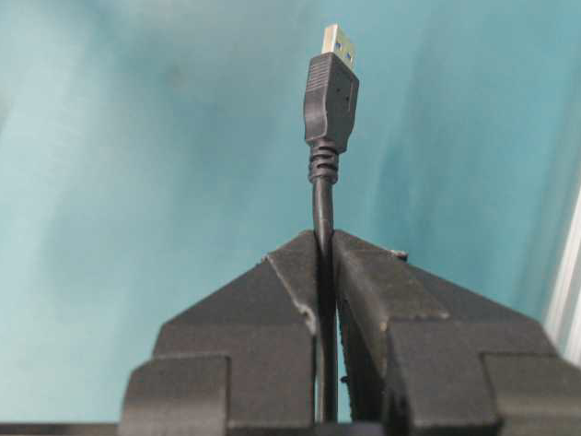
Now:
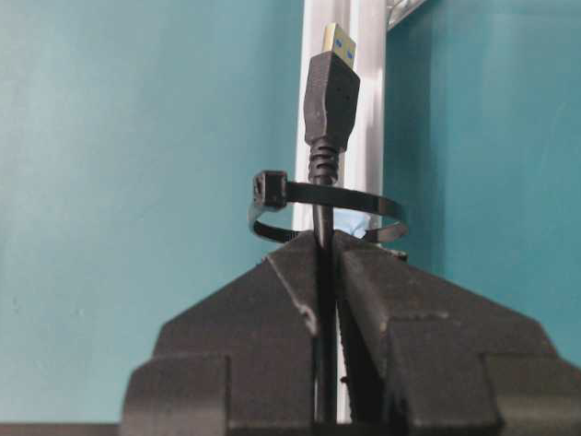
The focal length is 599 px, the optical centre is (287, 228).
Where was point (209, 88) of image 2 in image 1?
out of view
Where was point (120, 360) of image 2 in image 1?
[393, 193]
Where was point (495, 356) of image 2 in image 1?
on the gripper
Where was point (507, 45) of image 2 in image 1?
out of view
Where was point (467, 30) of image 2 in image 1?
out of view
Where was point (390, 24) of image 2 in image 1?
out of view
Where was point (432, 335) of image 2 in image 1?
on the gripper
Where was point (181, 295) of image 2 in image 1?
[465, 145]
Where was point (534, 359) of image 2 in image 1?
on the gripper
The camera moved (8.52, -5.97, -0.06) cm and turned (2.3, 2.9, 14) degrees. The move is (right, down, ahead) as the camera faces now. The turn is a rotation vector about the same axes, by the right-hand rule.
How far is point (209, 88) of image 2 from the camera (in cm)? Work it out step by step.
Match in image 1: out of view, so can't triangulate
Estimated depth ≈ 24.2 cm
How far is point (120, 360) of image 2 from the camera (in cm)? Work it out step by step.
Match in image 1: (393, 193)
Lens distortion: small
With the camera's turn undone = (393, 193) rotated by (-2.3, -2.9, -14) degrees = (354, 196)
Parallax in x = 354 - 120 = 234 px
Pixels from centre = 354 - 287 = 67 px
Depth = (focal length × move right - pixels from centre × move ahead) / parallax = (599 × 8.52 - 67 × (-0.06)) / 234 = (5103.48 - (-4.02)) / 234 = 5107.5 / 234 = 21.8 cm
